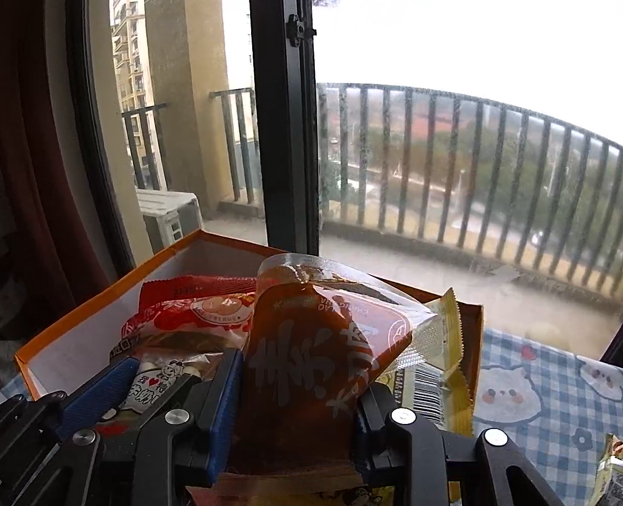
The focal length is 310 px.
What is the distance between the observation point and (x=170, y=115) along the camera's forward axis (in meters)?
2.07

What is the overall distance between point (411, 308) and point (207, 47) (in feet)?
7.67

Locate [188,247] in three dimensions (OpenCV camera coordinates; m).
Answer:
(-0.129, -0.007, 0.313)

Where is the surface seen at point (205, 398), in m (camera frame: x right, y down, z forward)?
(-0.032, 0.044, 0.085)

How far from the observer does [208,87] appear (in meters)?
1.95

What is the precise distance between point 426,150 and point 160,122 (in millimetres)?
2279

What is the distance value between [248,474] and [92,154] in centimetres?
113.6

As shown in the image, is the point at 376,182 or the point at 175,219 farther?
the point at 175,219

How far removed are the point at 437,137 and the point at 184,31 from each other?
2.12 meters

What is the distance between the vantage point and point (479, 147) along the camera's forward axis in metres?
0.43

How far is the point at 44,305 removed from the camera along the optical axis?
0.90 m

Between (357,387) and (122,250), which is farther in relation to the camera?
(122,250)

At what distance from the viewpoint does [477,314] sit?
205mm

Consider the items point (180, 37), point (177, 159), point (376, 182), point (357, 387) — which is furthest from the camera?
point (177, 159)

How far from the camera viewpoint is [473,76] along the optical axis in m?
0.38

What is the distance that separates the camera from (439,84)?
0.41m

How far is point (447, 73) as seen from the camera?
0.40m

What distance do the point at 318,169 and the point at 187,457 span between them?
0.56 meters

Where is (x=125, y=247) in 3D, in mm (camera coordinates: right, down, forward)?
(-714, -31, 1062)

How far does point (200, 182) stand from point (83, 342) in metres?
2.25

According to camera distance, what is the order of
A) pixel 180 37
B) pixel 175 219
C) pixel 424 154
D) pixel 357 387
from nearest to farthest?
pixel 357 387 → pixel 424 154 → pixel 175 219 → pixel 180 37

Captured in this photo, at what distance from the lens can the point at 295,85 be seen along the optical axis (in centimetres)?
47.2

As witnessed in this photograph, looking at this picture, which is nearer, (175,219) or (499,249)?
(499,249)
